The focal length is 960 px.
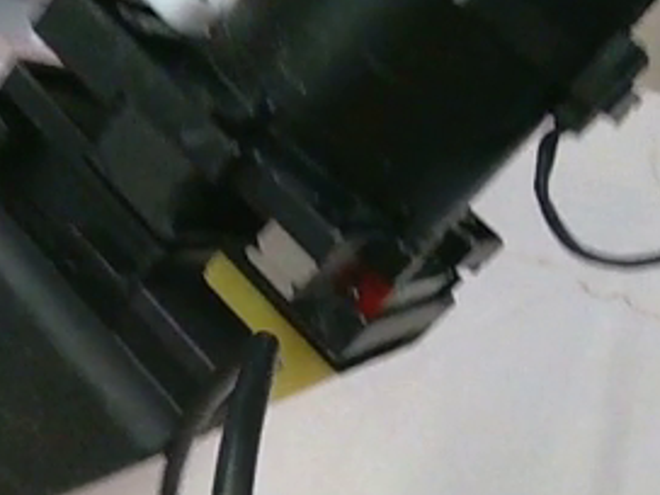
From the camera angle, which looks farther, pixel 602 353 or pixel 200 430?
pixel 602 353

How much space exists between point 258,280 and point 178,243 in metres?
0.02

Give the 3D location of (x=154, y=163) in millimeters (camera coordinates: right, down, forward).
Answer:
(-25, -12, 134)

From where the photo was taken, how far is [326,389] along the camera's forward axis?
399 mm

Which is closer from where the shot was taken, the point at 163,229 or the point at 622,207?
the point at 163,229

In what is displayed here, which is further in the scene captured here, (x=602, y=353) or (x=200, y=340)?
(x=602, y=353)

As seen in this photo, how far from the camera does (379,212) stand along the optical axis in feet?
0.49

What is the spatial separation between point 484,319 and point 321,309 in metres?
0.30

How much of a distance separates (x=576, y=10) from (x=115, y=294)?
78mm

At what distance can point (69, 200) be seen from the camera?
14.4 centimetres

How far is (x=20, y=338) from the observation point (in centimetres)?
14.1

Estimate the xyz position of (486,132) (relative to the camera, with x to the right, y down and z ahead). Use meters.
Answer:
(0.023, -0.017, 0.148)

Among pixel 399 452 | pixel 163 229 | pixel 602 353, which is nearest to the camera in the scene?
pixel 163 229

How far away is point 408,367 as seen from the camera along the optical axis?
0.41 metres

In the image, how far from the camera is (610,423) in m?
0.40

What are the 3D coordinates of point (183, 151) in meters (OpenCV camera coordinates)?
(-0.021, -0.013, 0.133)

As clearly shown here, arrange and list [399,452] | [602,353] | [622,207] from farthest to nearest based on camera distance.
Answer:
[622,207] → [602,353] → [399,452]

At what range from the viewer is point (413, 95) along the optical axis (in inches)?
5.68

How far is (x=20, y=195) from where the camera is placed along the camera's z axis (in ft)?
0.48

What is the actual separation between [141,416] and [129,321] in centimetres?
1.5

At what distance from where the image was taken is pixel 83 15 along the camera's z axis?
0.450 ft

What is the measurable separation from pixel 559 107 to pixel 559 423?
10.34 inches
